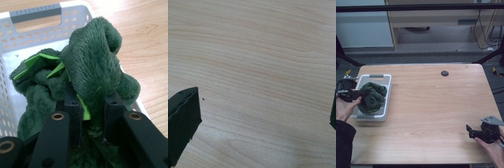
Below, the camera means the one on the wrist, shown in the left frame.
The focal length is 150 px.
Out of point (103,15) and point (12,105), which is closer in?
point (12,105)
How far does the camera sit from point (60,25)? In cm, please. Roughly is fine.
26 centimetres
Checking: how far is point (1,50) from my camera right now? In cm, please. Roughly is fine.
26 centimetres
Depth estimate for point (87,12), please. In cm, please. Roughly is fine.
25 centimetres
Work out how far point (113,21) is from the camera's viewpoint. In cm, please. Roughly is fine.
34 centimetres
